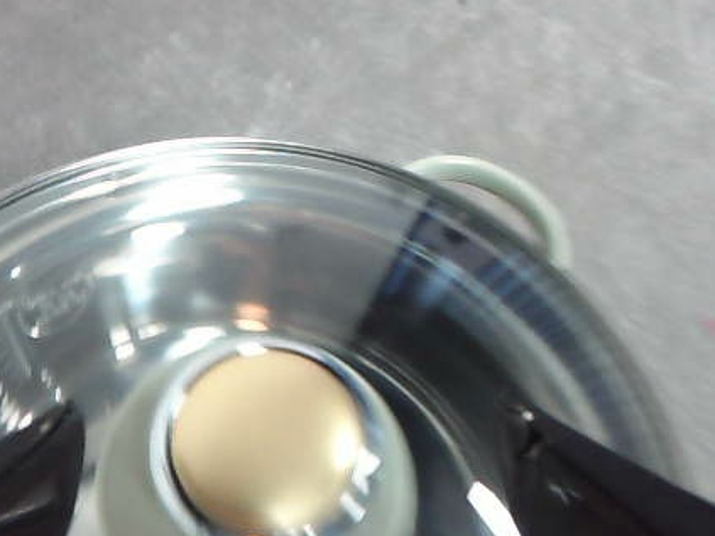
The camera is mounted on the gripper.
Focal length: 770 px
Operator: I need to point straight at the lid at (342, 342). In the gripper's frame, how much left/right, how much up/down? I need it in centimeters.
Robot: right: 2.0 cm, down: 5.8 cm
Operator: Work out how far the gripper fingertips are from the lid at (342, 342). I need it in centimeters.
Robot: 16.2 cm
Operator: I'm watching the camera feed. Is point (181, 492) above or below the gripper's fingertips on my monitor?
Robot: below
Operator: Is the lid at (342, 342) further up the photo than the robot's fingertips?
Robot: yes
